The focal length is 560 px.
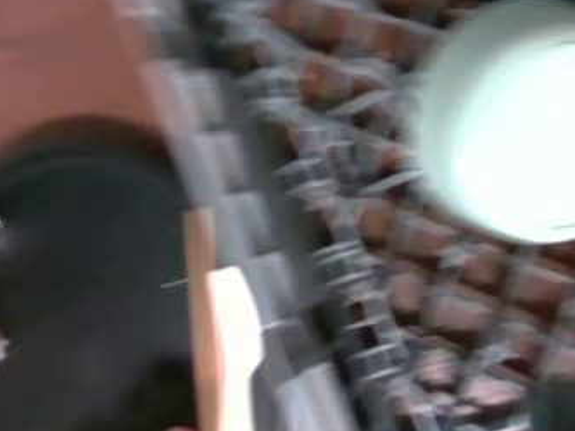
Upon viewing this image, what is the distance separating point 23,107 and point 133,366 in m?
0.232

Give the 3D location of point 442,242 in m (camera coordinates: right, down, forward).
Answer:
(0.102, 0.018, 0.358)

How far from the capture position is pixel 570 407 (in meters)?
0.081

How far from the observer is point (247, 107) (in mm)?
372

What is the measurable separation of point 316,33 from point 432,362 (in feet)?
0.772

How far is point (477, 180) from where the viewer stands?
236 millimetres

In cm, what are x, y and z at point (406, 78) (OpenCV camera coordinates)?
(7.7, -8.8, 35.3)

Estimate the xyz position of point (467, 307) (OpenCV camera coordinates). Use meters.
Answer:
(0.118, 0.060, 0.355)

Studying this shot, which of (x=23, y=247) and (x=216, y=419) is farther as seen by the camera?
(x=23, y=247)

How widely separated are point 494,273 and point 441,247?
0.038 m

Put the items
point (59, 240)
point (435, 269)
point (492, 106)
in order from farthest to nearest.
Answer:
point (59, 240) → point (435, 269) → point (492, 106)

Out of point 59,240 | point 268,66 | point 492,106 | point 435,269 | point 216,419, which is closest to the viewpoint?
point 492,106

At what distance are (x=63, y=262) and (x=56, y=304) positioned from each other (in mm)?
35

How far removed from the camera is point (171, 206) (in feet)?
1.425

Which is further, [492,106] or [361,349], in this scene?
[361,349]

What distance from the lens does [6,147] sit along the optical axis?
496mm

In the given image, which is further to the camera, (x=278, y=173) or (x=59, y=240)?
(x=59, y=240)

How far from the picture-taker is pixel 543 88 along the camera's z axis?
21.9 centimetres

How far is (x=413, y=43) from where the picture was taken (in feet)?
1.163

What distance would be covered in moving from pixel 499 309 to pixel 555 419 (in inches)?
10.91

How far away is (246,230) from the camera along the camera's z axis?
0.313 metres

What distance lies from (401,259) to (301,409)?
12.2 centimetres

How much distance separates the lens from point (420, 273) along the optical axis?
0.363 meters
